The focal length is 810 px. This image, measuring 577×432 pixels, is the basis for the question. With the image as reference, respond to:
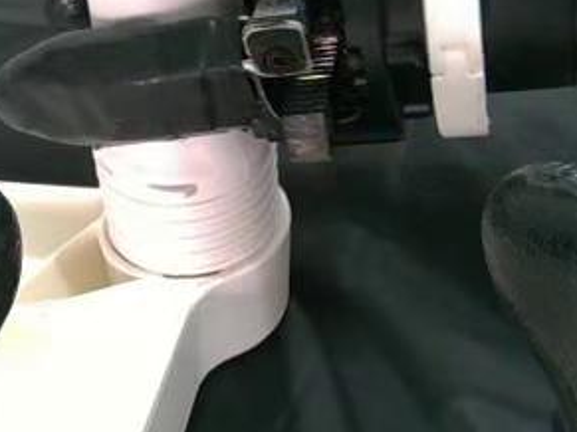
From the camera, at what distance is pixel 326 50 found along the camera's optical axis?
17.0cm

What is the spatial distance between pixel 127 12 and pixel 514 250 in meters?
0.112

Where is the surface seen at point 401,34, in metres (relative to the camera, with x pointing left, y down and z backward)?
(-0.023, -0.038, -0.171)

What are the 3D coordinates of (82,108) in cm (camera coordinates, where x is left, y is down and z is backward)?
(4.7, -2.5, -18.0)

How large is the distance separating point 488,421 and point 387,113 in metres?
0.100

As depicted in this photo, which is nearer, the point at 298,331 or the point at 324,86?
the point at 324,86

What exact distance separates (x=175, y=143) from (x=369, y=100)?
1.88 inches

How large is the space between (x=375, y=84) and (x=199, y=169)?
0.051 m

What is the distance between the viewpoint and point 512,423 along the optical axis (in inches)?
9.30

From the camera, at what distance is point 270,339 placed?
262 mm

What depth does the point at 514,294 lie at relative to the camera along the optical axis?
102 mm

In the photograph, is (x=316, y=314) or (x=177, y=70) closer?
(x=177, y=70)

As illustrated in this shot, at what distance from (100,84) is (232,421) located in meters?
0.112

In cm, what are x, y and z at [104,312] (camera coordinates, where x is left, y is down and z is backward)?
(5.4, 2.8, -23.4)

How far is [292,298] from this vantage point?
10.80 inches

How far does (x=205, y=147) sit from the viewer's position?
7.83 inches

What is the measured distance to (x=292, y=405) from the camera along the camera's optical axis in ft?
0.799

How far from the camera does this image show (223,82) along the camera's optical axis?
0.168m

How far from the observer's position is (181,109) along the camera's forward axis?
0.175 m

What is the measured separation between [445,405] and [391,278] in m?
0.051

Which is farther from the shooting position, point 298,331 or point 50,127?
point 298,331
